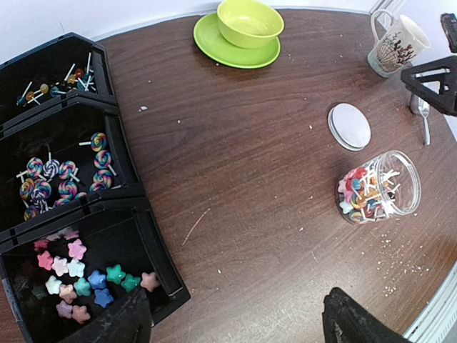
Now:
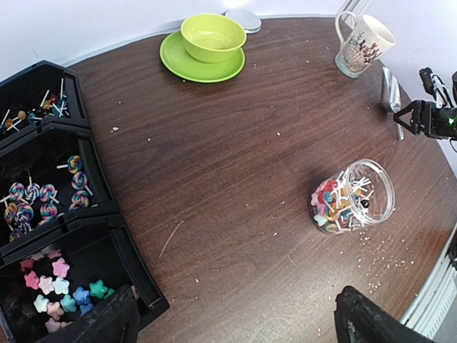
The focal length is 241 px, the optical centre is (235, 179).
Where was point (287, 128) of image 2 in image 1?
[319, 122]
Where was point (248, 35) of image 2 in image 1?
[285, 24]
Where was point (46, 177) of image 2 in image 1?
[67, 154]
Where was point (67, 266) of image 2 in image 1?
[84, 248]
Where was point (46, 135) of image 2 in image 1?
[71, 109]
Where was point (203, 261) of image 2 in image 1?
[228, 251]
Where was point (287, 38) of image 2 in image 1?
[321, 31]
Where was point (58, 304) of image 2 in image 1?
[71, 286]
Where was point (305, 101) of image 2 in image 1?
[337, 96]
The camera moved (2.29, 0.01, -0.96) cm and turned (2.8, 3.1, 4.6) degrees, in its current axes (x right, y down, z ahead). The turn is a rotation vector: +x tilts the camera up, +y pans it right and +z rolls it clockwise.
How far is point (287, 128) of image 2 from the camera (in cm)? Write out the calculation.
In image 1: (319, 122)
Lens distortion: too large to triangulate
Estimated depth ≈ 38.9 cm
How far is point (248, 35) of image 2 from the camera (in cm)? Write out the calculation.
In image 1: (285, 24)
Lens distortion: too large to triangulate
Estimated depth ≈ 45.5 cm
